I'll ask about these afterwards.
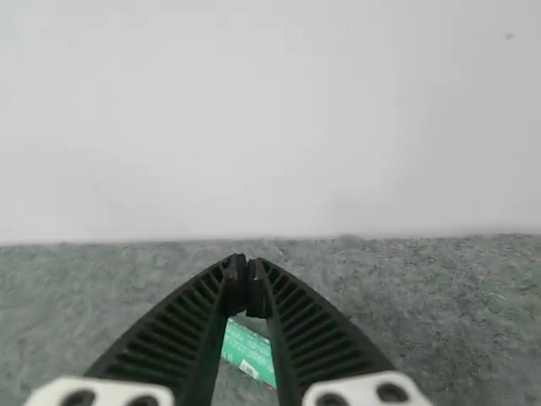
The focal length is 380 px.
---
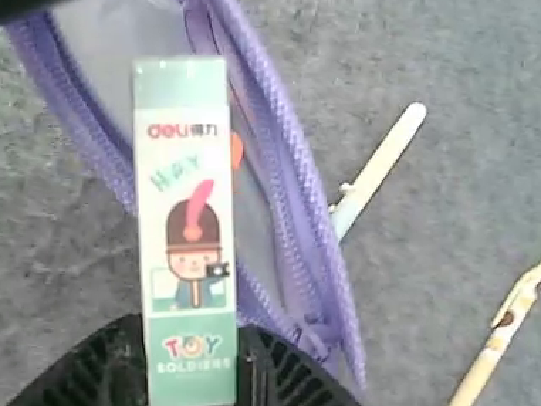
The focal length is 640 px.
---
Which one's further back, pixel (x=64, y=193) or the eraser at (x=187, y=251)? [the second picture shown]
pixel (x=64, y=193)

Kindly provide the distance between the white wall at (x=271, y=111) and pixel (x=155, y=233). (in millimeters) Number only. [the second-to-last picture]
136

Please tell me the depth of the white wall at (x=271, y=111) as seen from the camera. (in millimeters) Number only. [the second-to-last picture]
200

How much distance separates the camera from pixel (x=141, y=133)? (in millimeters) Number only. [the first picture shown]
218

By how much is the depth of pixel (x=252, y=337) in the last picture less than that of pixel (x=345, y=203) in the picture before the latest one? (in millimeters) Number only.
114

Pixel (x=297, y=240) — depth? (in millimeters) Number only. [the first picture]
259

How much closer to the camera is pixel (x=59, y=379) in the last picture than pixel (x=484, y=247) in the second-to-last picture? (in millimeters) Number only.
123

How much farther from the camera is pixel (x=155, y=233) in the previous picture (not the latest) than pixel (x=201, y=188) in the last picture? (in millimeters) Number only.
156

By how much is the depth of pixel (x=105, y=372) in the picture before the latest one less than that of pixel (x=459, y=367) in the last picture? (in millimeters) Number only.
317

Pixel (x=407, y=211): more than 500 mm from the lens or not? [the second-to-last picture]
no

